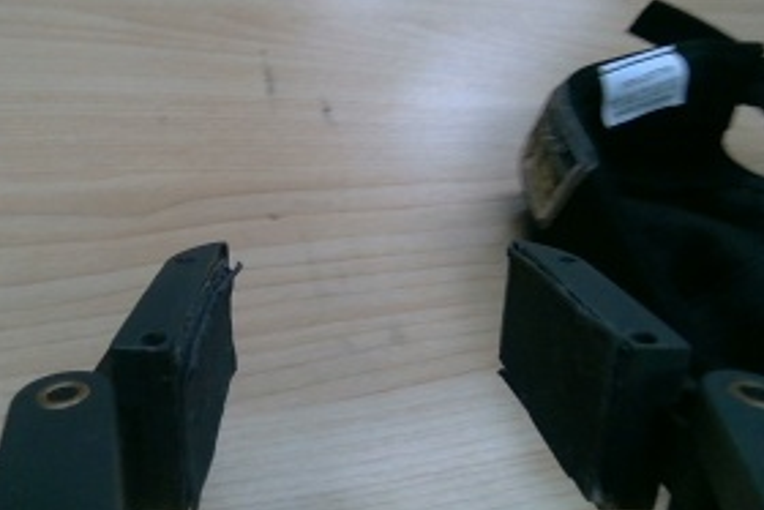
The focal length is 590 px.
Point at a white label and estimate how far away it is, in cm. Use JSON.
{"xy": [645, 77], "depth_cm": 17.5}
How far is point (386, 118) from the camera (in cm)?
23.3
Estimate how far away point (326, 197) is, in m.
0.201
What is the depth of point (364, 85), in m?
0.243
